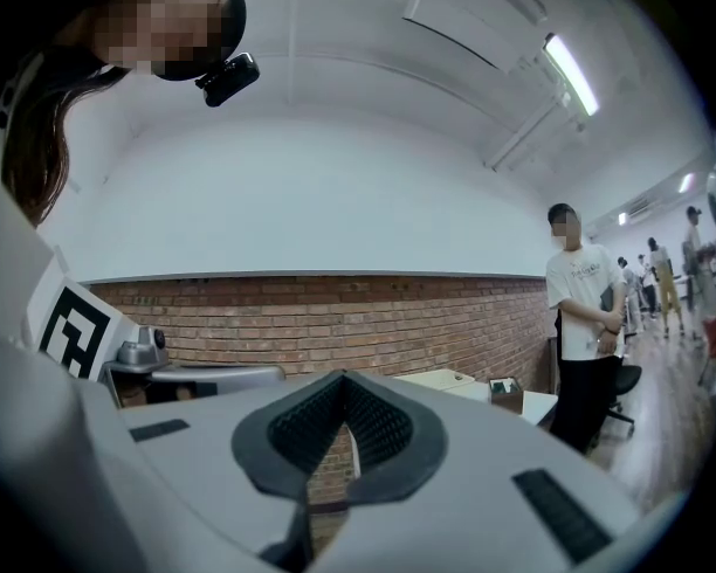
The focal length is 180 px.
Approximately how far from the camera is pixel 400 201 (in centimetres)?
102.4

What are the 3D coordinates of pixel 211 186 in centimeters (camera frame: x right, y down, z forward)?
(-80.8, -55.9, 72.3)

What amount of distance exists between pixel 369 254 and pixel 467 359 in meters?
0.942

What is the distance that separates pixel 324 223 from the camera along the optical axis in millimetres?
850

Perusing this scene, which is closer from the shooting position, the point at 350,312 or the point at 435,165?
the point at 350,312

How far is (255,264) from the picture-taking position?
0.717 meters

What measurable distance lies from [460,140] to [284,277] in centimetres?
240.9

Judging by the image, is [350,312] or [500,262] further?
[500,262]

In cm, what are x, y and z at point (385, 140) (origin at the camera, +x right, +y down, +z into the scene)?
(23.0, -116.2, 117.4)

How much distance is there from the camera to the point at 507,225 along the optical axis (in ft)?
4.358

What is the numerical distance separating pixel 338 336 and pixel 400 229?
673mm

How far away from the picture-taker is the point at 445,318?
105.4cm

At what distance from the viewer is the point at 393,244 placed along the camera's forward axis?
0.926m

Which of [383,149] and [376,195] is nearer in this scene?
[376,195]

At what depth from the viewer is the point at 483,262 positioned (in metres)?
1.090

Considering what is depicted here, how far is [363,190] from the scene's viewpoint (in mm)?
970

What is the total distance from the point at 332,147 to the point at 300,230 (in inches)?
27.62
